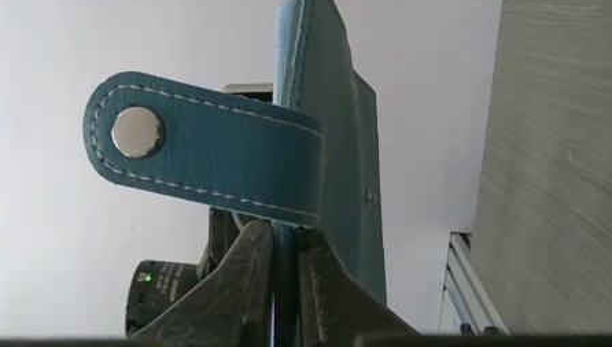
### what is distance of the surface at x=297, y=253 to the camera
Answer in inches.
About 4.7 in.

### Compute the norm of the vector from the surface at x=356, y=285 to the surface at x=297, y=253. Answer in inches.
They're about 0.9 in apart.

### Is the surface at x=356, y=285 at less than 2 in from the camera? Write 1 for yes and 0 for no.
0

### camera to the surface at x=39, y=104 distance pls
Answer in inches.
That's 27.7 in.

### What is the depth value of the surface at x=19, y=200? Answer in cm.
About 73.3 cm.

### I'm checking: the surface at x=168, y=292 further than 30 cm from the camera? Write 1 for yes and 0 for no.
1

